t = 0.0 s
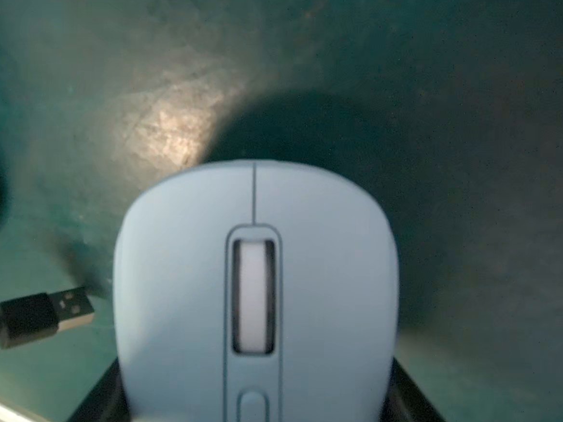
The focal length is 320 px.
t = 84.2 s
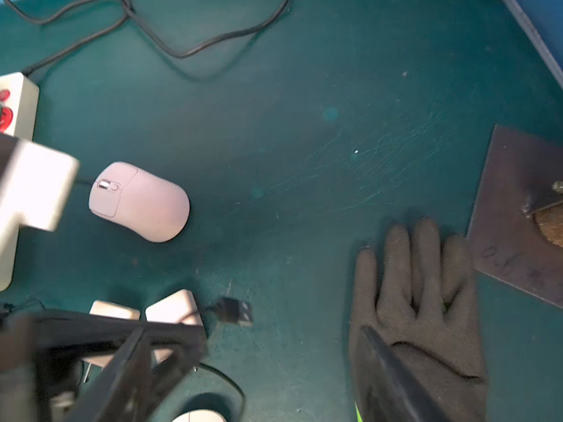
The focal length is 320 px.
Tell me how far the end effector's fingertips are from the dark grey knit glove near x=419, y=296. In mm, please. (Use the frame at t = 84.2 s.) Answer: 234
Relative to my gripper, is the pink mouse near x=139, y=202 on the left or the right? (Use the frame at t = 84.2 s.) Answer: left
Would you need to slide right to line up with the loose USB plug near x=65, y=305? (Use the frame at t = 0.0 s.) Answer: no
